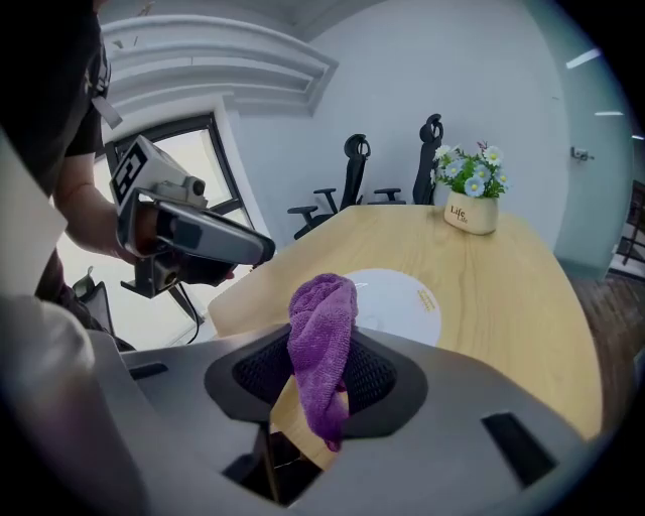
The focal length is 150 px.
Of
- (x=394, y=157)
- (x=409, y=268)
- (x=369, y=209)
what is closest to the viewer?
(x=409, y=268)

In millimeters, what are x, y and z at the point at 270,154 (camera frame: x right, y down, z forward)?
(-439, -906, 1222)

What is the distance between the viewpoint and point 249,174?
1.096 metres

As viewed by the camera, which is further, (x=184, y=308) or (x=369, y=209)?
(x=184, y=308)

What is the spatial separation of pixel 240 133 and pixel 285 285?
1343 mm

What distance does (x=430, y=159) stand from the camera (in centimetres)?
74.0

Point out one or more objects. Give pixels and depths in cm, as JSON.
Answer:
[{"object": "cloth", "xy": [324, 347], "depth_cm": 7.6}]

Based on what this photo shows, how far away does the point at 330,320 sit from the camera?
0.085 meters

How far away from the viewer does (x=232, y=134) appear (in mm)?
909

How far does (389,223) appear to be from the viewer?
38.4 cm

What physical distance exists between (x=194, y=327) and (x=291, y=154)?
197.5cm

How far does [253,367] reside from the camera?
0.060 m

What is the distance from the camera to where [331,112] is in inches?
50.39

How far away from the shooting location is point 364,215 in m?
0.488

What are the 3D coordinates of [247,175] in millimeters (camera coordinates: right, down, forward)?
(-573, -626, 1087)

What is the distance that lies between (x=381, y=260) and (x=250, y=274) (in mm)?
296

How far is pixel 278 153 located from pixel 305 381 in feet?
5.336
